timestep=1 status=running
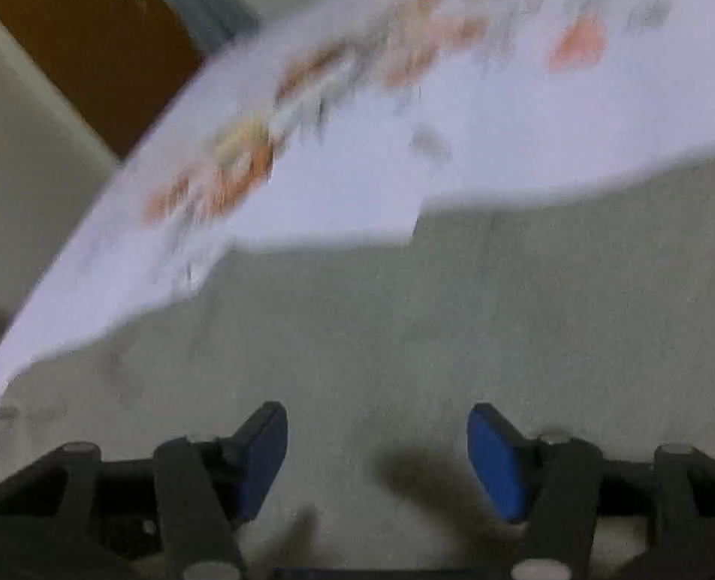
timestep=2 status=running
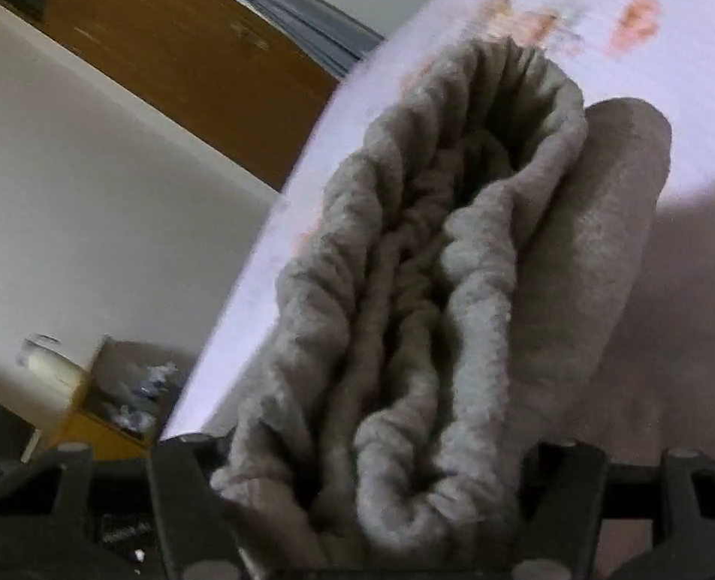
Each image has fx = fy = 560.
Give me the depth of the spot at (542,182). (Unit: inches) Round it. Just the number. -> 4
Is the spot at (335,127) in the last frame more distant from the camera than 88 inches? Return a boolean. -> False
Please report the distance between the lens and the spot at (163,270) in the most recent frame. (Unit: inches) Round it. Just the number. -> 98
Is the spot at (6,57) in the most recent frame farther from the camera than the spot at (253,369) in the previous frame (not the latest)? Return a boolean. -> True
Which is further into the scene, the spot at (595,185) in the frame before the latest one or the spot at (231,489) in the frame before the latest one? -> spot at (595,185) in the frame before the latest one
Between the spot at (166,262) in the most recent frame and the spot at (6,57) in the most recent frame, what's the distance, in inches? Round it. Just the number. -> 56
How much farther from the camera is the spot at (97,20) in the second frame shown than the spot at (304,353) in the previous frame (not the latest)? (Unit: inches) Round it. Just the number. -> 77
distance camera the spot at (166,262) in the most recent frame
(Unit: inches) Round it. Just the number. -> 99
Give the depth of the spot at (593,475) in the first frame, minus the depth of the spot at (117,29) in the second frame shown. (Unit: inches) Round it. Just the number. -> -86
